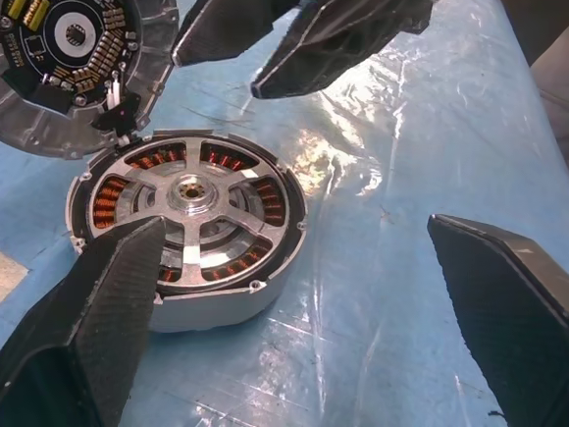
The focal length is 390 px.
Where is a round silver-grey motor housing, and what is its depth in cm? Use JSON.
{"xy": [225, 302], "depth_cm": 13.2}
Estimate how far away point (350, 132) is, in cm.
25.9
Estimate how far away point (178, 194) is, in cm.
15.6
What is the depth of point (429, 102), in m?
0.300
